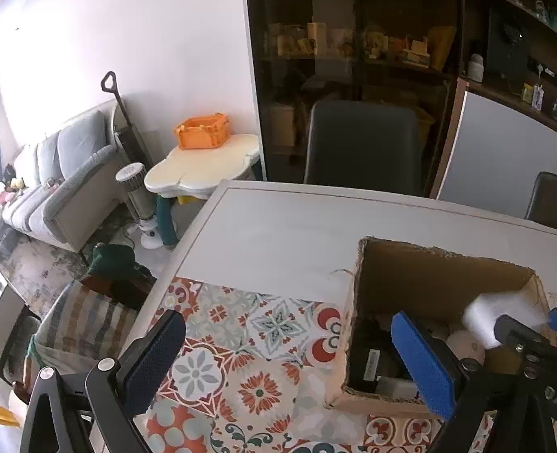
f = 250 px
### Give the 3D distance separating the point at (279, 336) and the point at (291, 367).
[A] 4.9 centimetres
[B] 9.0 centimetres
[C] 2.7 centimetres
[A]

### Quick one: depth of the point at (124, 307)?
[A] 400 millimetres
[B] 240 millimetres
[A]

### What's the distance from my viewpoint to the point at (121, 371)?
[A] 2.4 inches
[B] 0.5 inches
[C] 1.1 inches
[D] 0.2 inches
[A]

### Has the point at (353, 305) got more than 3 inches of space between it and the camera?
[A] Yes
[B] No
[A]

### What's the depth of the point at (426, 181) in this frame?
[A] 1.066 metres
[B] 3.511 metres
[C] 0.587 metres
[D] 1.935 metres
[A]

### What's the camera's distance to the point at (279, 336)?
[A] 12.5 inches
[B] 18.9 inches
[A]

